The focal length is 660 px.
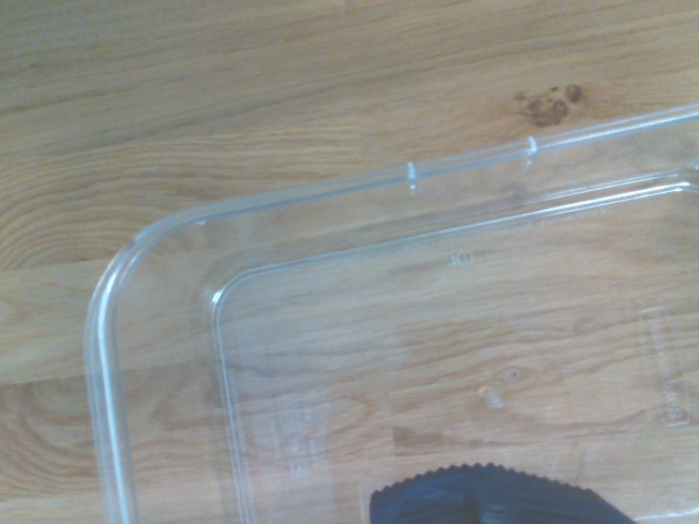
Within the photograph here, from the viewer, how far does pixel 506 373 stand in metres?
0.28

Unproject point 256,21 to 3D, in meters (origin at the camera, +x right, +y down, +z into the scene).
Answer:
(-0.043, -0.106, 0.301)

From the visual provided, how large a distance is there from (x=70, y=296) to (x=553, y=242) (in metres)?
0.21

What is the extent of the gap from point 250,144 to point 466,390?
0.470 ft

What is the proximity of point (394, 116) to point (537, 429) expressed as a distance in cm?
14.8

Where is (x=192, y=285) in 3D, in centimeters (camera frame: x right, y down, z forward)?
(-7.0, 1.3, 29.4)

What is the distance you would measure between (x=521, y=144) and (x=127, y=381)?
194 millimetres

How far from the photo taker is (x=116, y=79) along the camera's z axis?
0.994 feet

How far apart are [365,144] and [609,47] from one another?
0.375 ft

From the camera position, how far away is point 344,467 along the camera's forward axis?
0.927 feet

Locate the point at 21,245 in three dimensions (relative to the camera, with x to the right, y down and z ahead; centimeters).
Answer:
(-14.7, -0.5, 29.8)

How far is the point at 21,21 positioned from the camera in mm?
308

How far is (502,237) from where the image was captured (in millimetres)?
287

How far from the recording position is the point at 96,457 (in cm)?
28.6

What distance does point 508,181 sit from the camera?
0.948 ft

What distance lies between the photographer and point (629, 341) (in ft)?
0.92

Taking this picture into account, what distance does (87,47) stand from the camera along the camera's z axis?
305 millimetres

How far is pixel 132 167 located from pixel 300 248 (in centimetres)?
8.4
